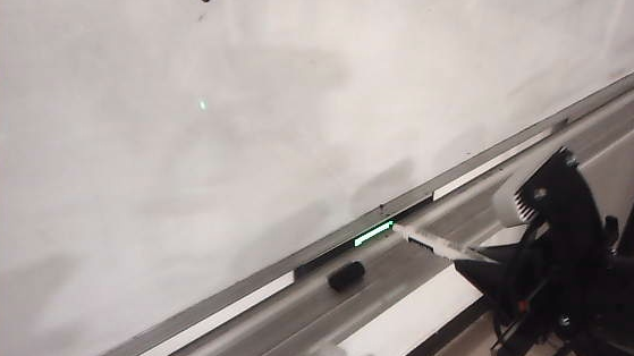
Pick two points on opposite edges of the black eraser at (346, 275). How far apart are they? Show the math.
Real span: about 3.7 cm
Edges: (330, 285), (363, 265)
Apparent span = sqrt((363 - 330)^2 + (285 - 265)^2) = 39 px
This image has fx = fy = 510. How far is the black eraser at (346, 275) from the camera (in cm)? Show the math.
Depth = focal length * real span / apparent span = 510 * 3.7 / 39 = 48.4 cm
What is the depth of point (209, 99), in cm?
31.5
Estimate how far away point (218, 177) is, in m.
0.35
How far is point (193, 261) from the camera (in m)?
0.37
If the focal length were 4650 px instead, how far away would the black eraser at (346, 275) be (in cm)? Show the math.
Depth = focal length * real span / apparent span = 4650 * 3.7 / 39 = 441.2 cm
